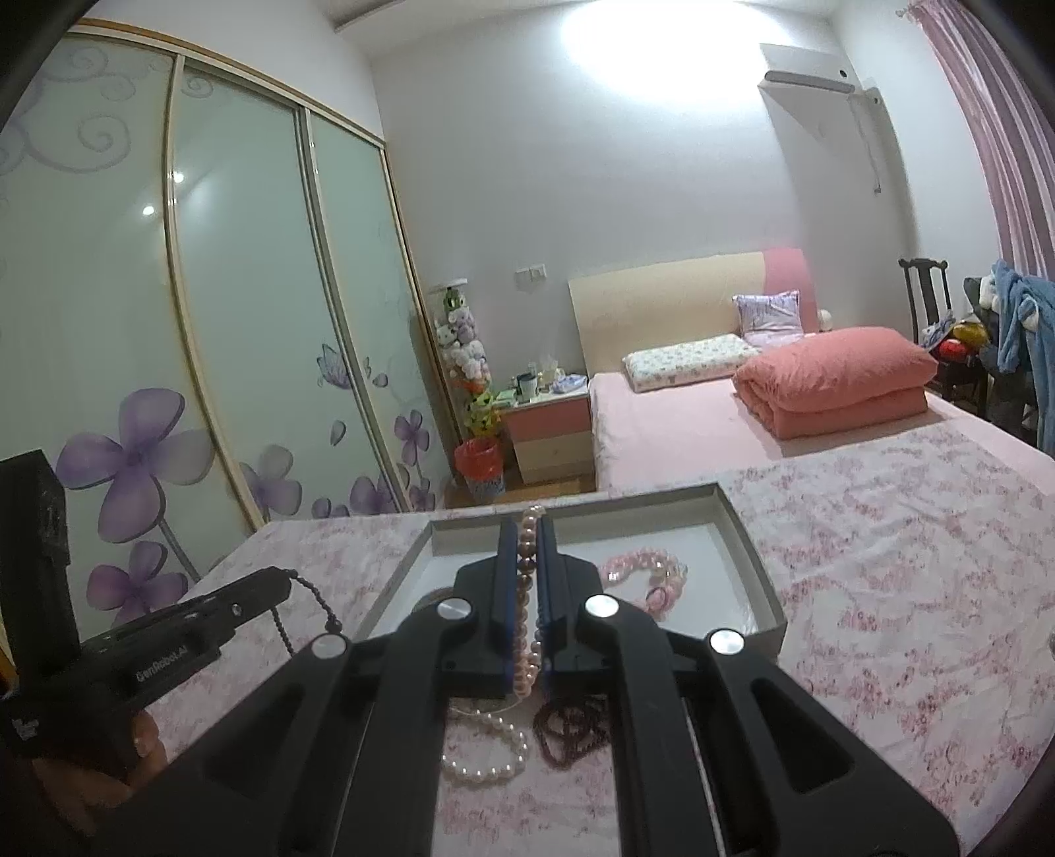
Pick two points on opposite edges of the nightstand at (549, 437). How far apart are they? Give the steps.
Actual span ≈ 48.0 cm
Endpoints: (542, 394), (557, 479)
Span in pixels = sqrt((557 - 542)^2 + (479 - 394)^2) = 86 px
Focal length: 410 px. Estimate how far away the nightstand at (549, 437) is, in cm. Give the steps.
Distance from the camera = focal length * actual span / span in pixels = 410 * 48.0 / 86 = 228.8 cm
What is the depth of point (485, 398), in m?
2.31
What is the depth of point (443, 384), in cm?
249.8
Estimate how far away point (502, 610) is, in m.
0.08
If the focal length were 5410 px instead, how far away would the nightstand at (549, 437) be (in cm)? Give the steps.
Distance from the camera = focal length * actual span / span in pixels = 5410 * 48.0 / 86 = 3019.5 cm
